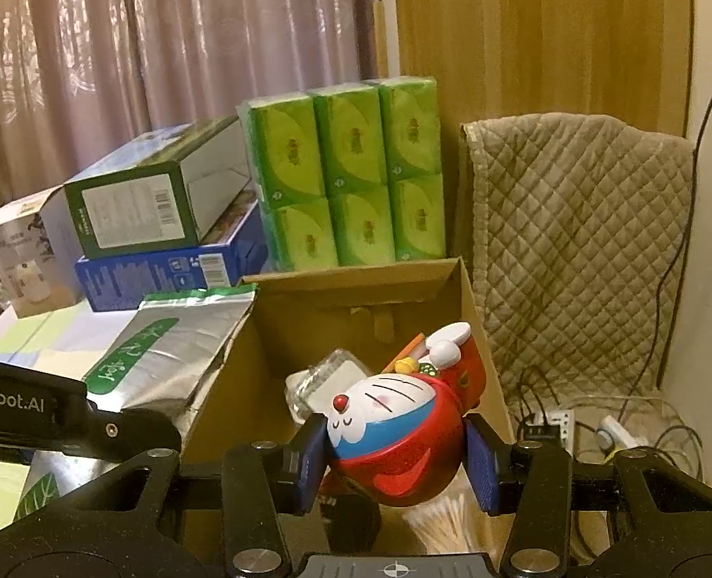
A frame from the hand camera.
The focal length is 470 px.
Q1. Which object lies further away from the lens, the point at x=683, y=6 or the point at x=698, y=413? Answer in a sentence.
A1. The point at x=698, y=413 lies farther out.

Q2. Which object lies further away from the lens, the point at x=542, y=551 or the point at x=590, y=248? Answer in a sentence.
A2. The point at x=590, y=248 lies farther out.

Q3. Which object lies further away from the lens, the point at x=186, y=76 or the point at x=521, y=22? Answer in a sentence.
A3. The point at x=186, y=76 lies farther out.

